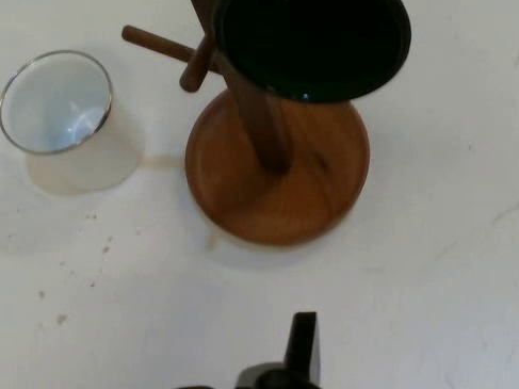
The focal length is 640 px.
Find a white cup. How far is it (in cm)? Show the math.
Location: (60, 116)
Edge pixels: (32, 61), (102, 188)
Span in the image = √((102 - 32)² + (188 - 61)²) = 145 px
Physical span ≈ 10.9 cm
Distance from the camera = focal length × physical span / span in the image = 640 × 10.9 / 145 = 48.1 cm
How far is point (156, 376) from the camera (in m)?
0.483
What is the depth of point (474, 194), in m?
0.512
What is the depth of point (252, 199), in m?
0.513
